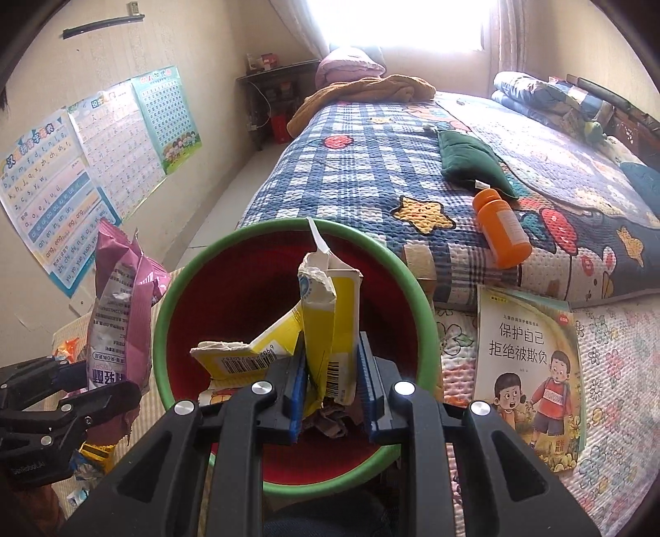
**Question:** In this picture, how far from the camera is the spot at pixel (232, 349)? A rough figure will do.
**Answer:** Approx. 0.11 m.

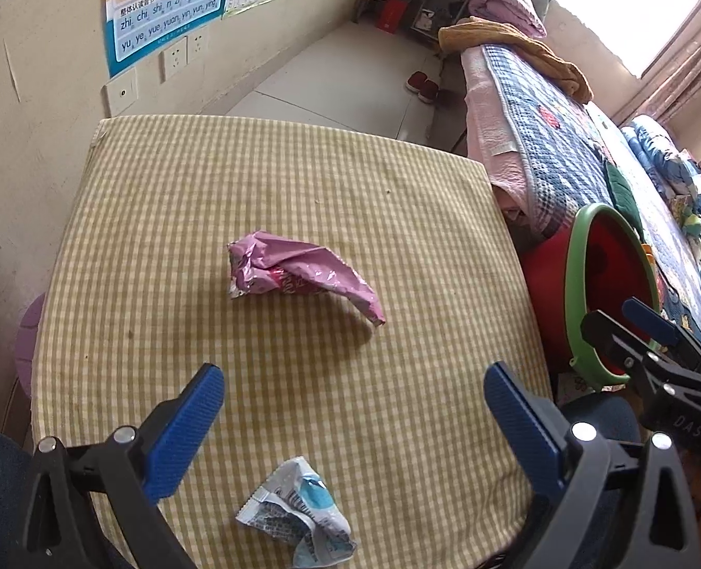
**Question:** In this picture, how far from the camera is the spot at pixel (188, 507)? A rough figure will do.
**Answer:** Approx. 0.18 m.

